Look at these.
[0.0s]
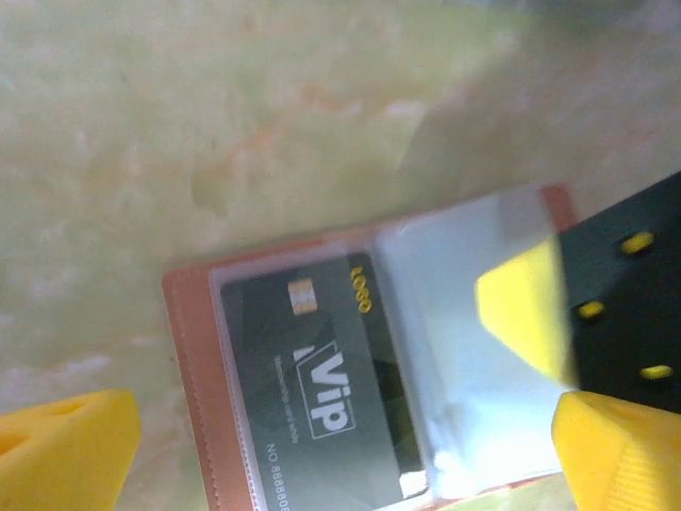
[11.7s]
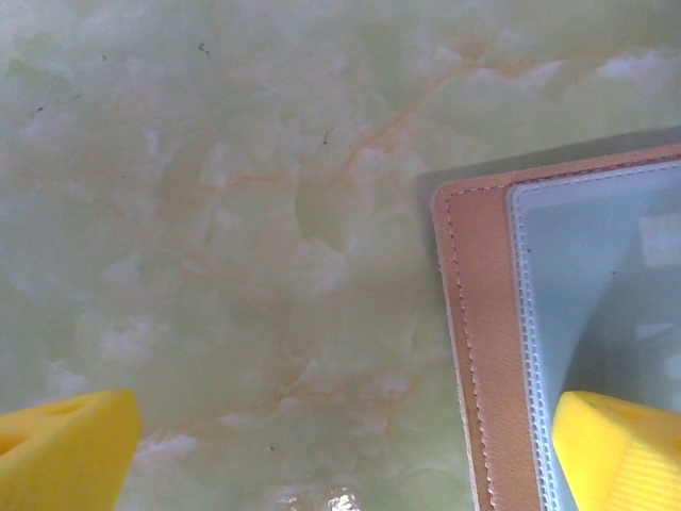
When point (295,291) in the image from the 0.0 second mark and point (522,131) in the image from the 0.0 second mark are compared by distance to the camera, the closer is point (295,291) in the image from the 0.0 second mark.
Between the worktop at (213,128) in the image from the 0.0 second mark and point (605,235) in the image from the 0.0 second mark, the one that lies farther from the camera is the worktop at (213,128) in the image from the 0.0 second mark.
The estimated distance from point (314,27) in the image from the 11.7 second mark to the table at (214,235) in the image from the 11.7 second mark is 6.1 cm.
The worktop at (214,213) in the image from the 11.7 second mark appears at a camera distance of 11.1 cm.
